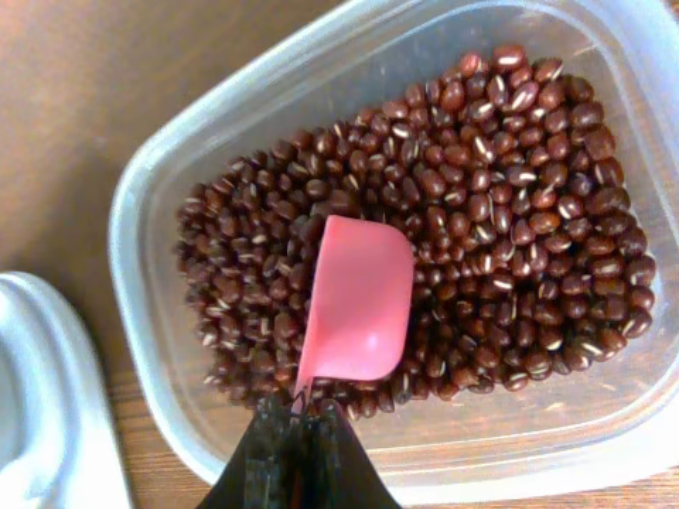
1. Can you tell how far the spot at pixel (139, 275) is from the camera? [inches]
6.0 inches.
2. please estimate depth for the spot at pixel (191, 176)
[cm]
15.1 centimetres.
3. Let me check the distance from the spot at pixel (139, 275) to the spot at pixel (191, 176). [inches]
1.5 inches.
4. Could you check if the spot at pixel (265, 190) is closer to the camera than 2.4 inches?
No.
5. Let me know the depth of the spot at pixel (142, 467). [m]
0.267 metres.
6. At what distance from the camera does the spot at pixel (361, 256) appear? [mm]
115 millimetres.
